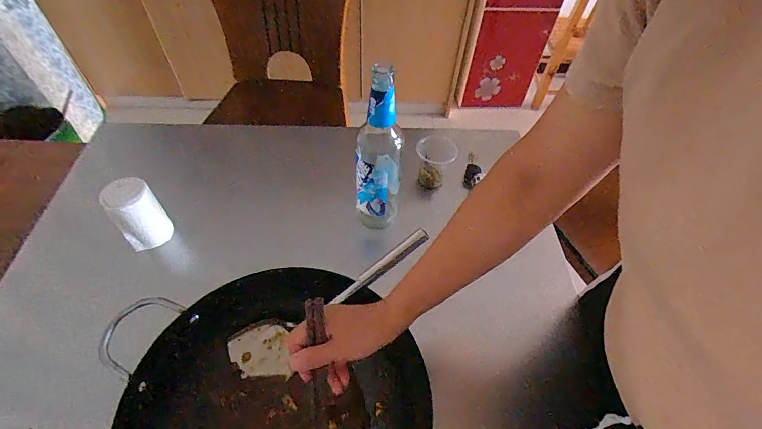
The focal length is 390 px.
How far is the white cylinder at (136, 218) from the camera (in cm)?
56.9
